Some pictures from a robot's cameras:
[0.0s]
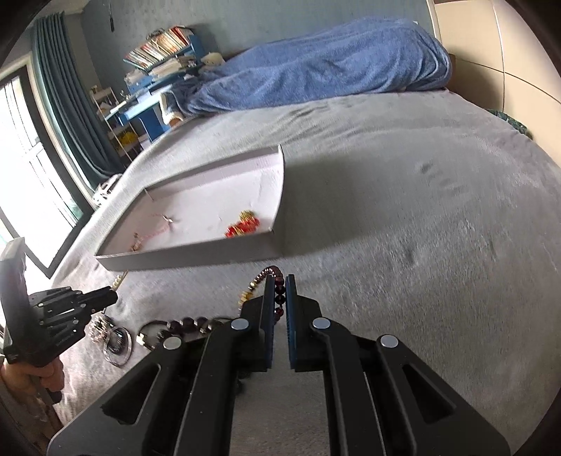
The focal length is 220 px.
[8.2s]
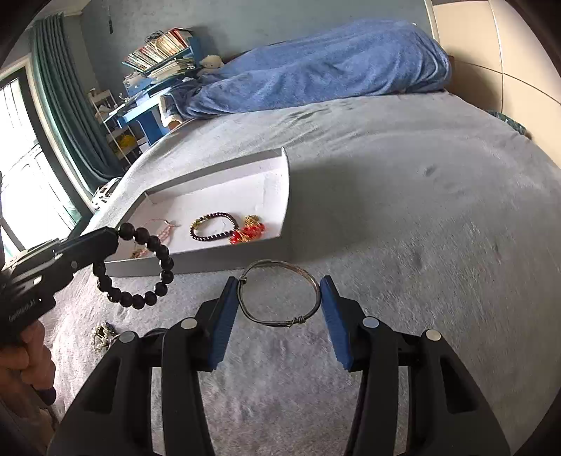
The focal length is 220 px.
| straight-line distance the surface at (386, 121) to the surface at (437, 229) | 363 millimetres |
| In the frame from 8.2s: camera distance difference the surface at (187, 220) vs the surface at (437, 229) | 128 millimetres |
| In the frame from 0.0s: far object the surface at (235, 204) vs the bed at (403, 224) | The surface at (235, 204) |
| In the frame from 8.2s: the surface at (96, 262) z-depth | 115 millimetres |
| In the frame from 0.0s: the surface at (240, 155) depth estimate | 333 millimetres |
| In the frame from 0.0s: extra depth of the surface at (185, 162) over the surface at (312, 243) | 301 millimetres |
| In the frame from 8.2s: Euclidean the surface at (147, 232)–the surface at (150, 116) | 2075 millimetres |
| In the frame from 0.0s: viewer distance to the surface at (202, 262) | 220 millimetres |
